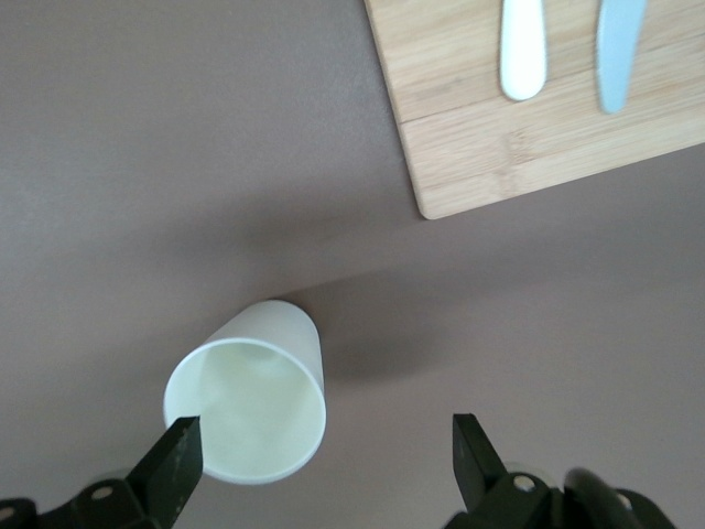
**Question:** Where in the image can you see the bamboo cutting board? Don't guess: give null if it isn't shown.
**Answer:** (529, 120)

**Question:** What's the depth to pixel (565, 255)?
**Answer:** 25.9 centimeters.

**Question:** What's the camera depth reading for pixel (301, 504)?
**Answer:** 30.5 centimeters.

